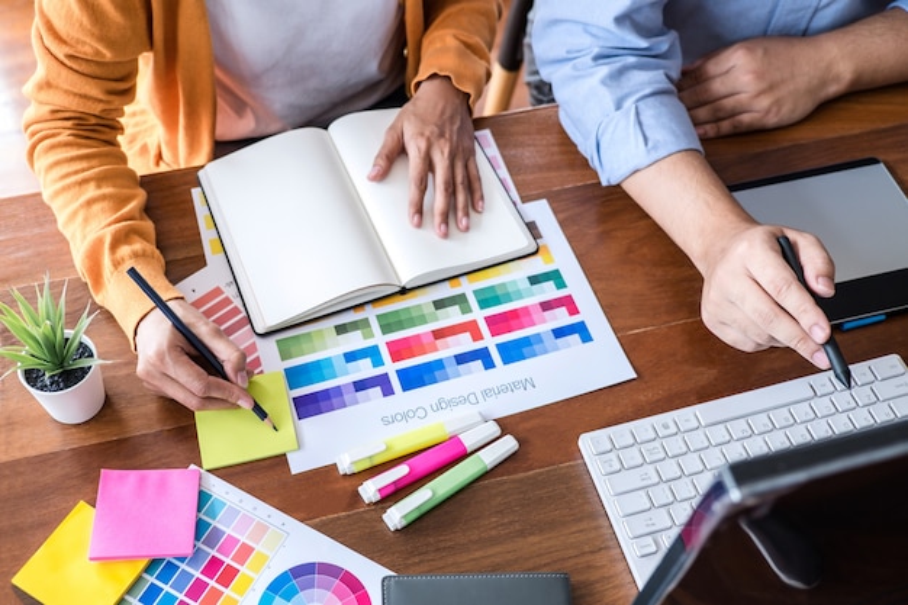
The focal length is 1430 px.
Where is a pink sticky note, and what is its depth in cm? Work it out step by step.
Position in the image: (145, 514)
Edges: (92, 536), (197, 494)
Apparent size = sqrt((197 - 92)^2 + (536 - 494)^2) = 113 px
True size: about 8.2 cm
Depth = focal length * true size / apparent size = 1430 * 8.2 / 113 = 103.8 cm
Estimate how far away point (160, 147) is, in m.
1.41
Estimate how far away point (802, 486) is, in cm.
72.2
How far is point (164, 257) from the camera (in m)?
1.17
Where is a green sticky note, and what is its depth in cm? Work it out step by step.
Position in the image: (247, 427)
Edges: (202, 456), (289, 401)
Apparent size = sqrt((289 - 202)^2 + (456 - 401)^2) = 103 px
True size: about 7.8 cm
Depth = focal length * true size / apparent size = 1430 * 7.8 / 103 = 108.3 cm
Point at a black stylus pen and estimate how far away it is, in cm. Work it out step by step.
Position in the image: (192, 337)
Edges: (128, 269), (276, 430)
Apparent size = sqrt((276 - 128)^2 + (430 - 269)^2) = 219 px
True size: about 16.6 cm
Depth = focal length * true size / apparent size = 1430 * 16.6 / 219 = 108.4 cm
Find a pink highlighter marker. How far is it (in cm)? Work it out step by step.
Position in the image: (428, 462)
Edges: (360, 495), (498, 425)
Apparent size = sqrt((498 - 360)^2 + (495 - 425)^2) = 155 px
True size: about 11.5 cm
Depth = focal length * true size / apparent size = 1430 * 11.5 / 155 = 106.1 cm
